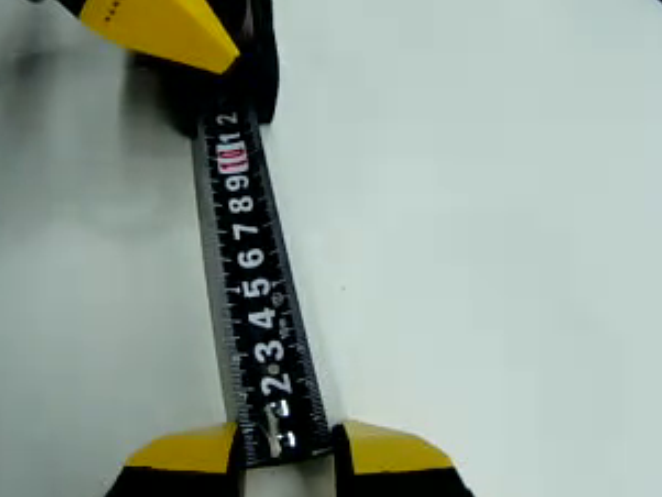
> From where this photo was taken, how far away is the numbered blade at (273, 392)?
Roughly 12 cm
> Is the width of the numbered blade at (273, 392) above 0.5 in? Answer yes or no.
Yes
